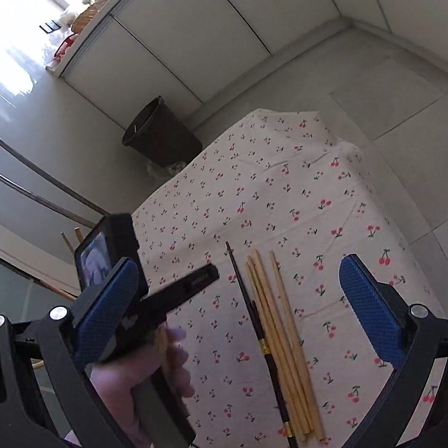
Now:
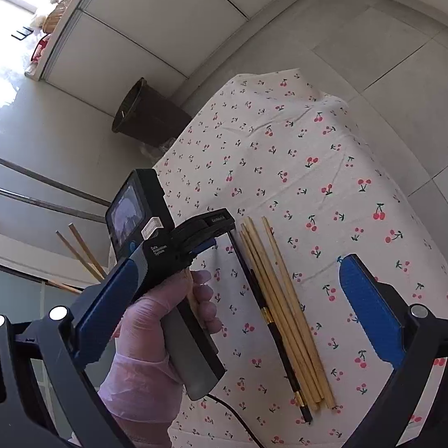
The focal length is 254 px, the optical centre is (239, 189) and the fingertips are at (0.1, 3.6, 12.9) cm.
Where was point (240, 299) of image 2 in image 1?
[238, 328]
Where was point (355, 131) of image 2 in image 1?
[367, 178]
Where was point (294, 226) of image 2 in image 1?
[301, 263]
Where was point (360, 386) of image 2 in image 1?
[350, 419]
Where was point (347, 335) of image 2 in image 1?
[343, 371]
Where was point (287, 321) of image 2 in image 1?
[284, 354]
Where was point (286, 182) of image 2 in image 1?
[297, 220]
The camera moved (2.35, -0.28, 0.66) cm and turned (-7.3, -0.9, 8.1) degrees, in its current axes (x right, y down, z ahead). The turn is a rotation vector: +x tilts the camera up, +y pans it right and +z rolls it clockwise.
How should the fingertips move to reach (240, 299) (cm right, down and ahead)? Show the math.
Match in image 1: (238, 328)
Lens distortion: too large to triangulate
Depth ≈ 29.5 cm
Right of the camera ≈ 0.2 cm
Down from the camera ≈ 13.6 cm
From the fingertips = (right, down, depth) - fingertips = (0.2, 13.6, 29.5) - (0.1, 3.6, 12.9) = (0.1, 10.0, 16.6) cm
Is that point where the fingertips would close? no
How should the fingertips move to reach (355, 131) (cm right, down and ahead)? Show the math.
Match in image 1: (367, 178)
Lens distortion: too large to triangulate
Depth ≈ 31.3 cm
Right of the camera ≈ 15.8 cm
Down from the camera ≈ -8.0 cm
From the fingertips = (right, down, depth) - fingertips = (15.8, -8.0, 31.3) - (0.1, 3.6, 12.9) = (15.7, -11.6, 18.4) cm
Is that point where the fingertips would close? no
